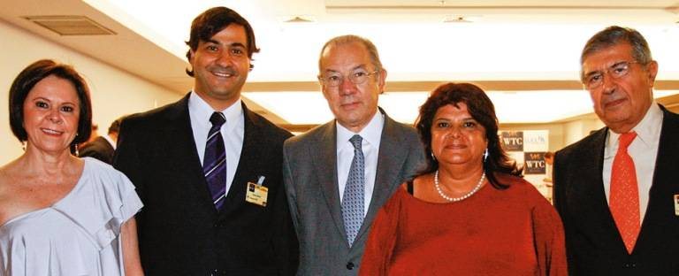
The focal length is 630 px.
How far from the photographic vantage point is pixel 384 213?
2158 millimetres

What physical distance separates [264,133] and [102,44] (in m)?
4.14

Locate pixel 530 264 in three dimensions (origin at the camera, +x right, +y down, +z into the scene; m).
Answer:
(0.59, 0.39, 1.95)

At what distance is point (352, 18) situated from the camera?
6.50 meters

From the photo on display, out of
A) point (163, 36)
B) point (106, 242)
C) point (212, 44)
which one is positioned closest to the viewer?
point (106, 242)

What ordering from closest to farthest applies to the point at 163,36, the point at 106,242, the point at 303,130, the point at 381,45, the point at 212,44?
1. the point at 106,242
2. the point at 212,44
3. the point at 163,36
4. the point at 381,45
5. the point at 303,130

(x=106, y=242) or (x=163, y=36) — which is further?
(x=163, y=36)

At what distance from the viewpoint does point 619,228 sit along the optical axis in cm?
229

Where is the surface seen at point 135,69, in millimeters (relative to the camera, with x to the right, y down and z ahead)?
(-2482, -834, 7672)

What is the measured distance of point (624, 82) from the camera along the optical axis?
234cm

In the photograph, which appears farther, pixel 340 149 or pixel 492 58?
pixel 492 58

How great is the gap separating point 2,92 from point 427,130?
4.17 meters

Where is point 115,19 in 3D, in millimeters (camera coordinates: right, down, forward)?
(-1796, -946, 5047)

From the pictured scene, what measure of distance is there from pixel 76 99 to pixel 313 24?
4.83 meters

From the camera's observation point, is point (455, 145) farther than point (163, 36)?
No

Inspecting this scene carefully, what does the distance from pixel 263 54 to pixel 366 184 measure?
5887 millimetres

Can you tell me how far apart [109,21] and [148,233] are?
3279mm

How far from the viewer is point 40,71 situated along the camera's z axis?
81.6 inches

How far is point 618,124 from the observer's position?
238cm

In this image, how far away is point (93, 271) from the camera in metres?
2.08

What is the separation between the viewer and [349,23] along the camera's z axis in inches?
269

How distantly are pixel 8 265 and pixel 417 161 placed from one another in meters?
1.49

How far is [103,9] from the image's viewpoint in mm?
4812
